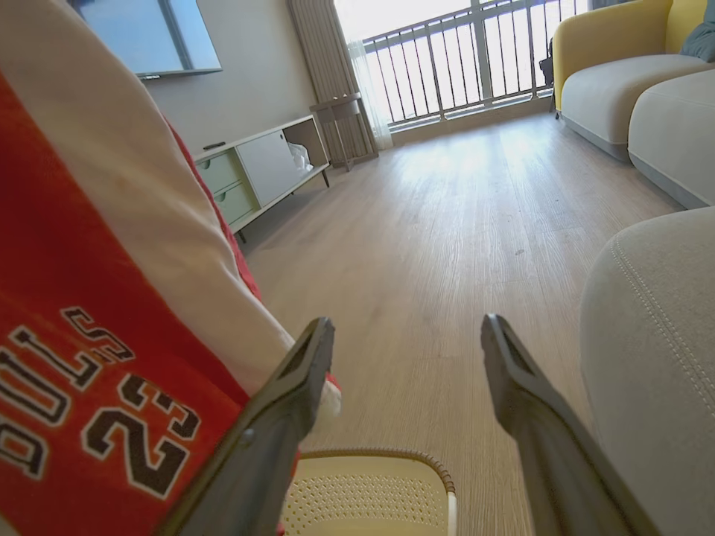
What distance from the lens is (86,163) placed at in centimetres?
12.5

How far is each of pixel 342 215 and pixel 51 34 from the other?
1.93 m

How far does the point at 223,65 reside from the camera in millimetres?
2314

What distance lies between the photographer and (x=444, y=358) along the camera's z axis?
0.82 m

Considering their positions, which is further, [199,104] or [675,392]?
[199,104]

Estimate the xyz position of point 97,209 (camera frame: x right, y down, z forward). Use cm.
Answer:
(-8.3, -1.9, 12.7)

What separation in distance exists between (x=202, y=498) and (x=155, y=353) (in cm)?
9.2

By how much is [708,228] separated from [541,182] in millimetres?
1366

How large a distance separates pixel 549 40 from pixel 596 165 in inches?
79.22

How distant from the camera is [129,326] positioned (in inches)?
5.44

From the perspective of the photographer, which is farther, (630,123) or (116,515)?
(630,123)

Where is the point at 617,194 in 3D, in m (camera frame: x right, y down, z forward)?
(0.951, -0.270, 1.238)

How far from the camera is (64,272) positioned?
0.13 metres

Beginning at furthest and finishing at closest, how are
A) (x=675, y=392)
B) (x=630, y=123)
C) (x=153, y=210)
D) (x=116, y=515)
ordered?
(x=630, y=123)
(x=675, y=392)
(x=153, y=210)
(x=116, y=515)

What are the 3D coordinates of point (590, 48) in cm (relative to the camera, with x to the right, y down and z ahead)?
(141.6, -134.3, 205.4)

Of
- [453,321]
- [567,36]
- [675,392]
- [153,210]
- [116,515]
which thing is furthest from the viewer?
[567,36]

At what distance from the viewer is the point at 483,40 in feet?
9.82

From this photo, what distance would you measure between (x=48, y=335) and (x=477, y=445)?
25.16 inches

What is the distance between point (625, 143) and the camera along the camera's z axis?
4.525ft

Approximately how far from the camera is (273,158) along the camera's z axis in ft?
6.84

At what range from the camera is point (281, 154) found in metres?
2.16

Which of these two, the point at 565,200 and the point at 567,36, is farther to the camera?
the point at 567,36

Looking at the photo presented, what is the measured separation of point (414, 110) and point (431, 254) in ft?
8.43
